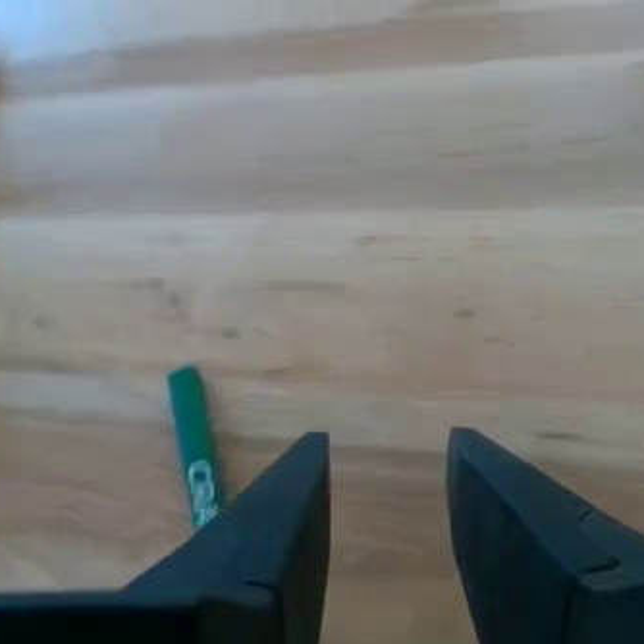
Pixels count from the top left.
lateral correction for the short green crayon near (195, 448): left
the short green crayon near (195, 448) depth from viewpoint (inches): 6
